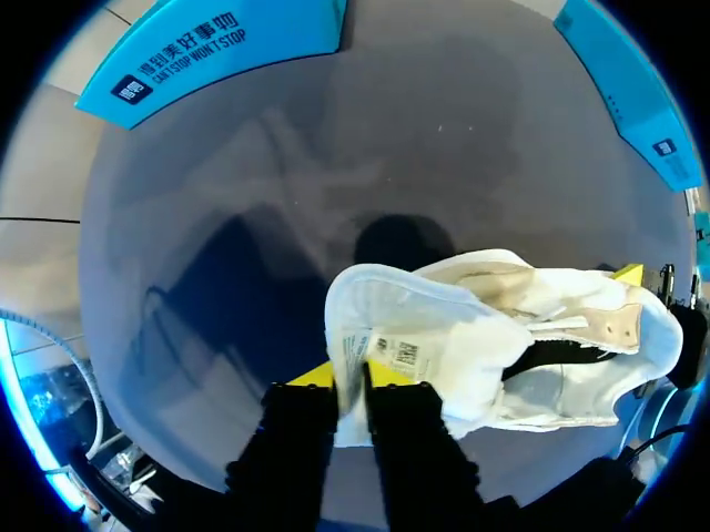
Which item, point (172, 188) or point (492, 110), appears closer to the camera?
point (492, 110)

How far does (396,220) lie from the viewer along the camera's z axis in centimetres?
16.1

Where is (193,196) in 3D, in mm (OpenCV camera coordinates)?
(-153, -72, 179)

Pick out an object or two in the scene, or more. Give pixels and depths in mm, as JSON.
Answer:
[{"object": "tongue", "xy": [411, 334], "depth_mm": 117}]

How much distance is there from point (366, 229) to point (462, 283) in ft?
0.25

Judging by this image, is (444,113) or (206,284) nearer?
(444,113)

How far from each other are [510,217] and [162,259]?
328 mm

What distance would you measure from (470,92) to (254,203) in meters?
0.22

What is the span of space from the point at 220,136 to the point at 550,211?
0.31 m

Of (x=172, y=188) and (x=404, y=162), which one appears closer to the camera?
(x=404, y=162)

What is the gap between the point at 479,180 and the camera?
0.498ft

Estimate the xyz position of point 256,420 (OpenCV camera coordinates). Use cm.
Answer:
(-9.5, 14.8, 18.4)

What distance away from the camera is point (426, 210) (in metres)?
0.16

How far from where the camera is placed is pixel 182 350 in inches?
7.48

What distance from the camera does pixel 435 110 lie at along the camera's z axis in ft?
0.50

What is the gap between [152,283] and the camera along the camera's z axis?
19.1 cm

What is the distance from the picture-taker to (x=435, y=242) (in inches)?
6.24

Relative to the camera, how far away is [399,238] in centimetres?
16.1
